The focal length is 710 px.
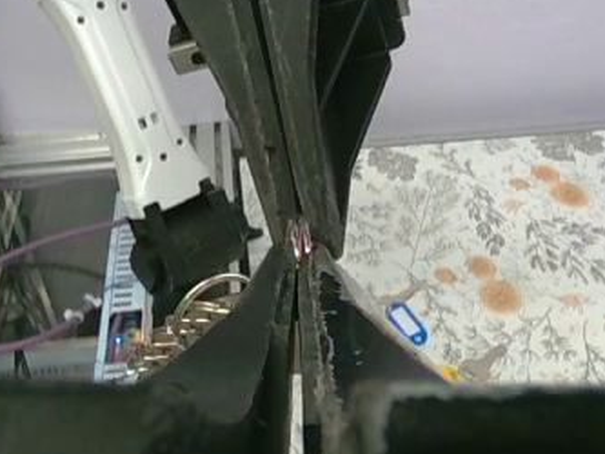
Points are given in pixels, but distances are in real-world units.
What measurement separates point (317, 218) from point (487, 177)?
66.9 cm

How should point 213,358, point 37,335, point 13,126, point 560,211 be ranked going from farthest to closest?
1. point 13,126
2. point 560,211
3. point 37,335
4. point 213,358

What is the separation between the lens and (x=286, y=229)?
172 millimetres

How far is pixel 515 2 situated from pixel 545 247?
297mm

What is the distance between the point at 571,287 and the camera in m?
0.685

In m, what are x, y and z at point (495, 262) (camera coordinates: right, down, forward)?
(0.191, 0.034, 0.710)

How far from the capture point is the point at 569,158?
82.9 centimetres

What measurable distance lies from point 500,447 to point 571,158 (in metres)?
0.858

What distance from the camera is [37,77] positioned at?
0.809 m

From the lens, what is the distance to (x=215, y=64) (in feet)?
0.563

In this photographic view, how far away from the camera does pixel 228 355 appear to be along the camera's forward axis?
8.9 centimetres

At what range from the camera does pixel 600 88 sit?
91.1cm

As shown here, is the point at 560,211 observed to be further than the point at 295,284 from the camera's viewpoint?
Yes

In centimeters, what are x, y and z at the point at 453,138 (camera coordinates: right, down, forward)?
(19.0, -11.2, 89.1)

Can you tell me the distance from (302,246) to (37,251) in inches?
25.55

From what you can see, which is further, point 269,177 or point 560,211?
point 560,211

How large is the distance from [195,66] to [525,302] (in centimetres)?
52.1

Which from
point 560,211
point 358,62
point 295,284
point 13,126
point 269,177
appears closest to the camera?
point 295,284

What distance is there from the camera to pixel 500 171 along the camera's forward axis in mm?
813

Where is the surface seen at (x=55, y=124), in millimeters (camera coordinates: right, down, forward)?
(-300, -125, 855)

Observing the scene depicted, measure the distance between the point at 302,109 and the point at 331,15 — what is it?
41mm

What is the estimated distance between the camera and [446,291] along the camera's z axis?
68.2cm

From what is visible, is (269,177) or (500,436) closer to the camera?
(500,436)
